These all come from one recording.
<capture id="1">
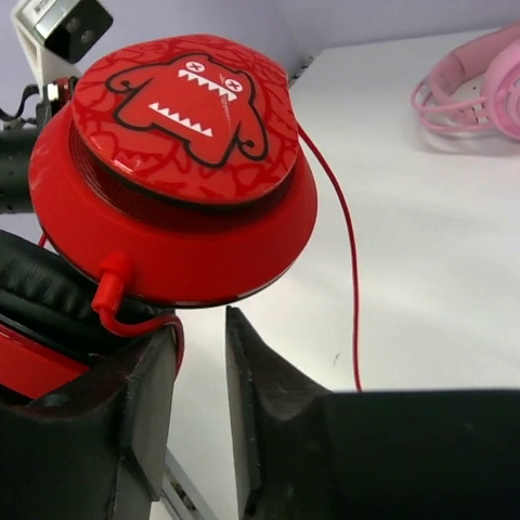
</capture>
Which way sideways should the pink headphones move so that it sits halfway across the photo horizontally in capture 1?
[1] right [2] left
[2]
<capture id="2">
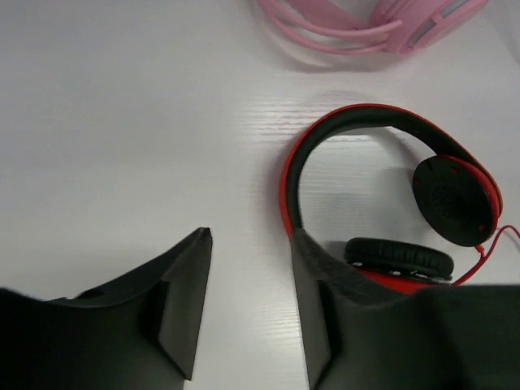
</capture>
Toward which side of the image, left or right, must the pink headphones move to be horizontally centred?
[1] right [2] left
[2]
